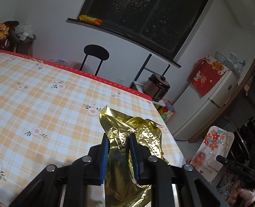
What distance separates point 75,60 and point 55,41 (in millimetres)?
349

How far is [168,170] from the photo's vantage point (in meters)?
0.066

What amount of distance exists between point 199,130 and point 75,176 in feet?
7.046

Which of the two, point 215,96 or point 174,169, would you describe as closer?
point 174,169

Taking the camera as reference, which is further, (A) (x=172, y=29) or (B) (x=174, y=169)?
(A) (x=172, y=29)

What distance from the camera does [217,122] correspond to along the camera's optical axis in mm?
1644

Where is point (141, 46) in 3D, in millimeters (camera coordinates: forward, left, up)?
(1302, -182, 679)

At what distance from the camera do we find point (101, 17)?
1055 millimetres

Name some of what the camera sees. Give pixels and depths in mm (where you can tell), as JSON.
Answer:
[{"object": "black stool", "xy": [96, 56], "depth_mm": 994}, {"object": "crumpled gold foil wrapper", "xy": [138, 136]}, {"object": "checked table", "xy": [23, 108], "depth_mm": 263}]

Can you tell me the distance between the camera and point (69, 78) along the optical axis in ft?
1.591

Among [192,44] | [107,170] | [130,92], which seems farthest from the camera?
[192,44]

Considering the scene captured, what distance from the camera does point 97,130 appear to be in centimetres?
35.5

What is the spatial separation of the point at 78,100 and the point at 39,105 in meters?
0.146

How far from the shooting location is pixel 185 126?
1.544m

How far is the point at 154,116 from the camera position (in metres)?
0.558

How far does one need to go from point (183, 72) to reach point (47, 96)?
1.811 m

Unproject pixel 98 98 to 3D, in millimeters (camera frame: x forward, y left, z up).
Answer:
(474, 118, 19)

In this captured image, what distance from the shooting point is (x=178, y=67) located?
5.162ft
